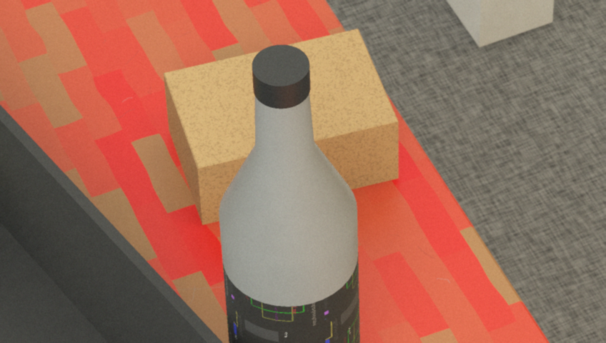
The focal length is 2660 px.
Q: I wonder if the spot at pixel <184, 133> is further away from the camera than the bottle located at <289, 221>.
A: yes
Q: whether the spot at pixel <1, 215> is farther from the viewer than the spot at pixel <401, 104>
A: no
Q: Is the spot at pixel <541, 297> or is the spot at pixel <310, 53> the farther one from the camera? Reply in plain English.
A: The spot at pixel <541, 297> sits farther back.
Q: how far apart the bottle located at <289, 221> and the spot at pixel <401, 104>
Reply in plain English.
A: About 1.53 m.
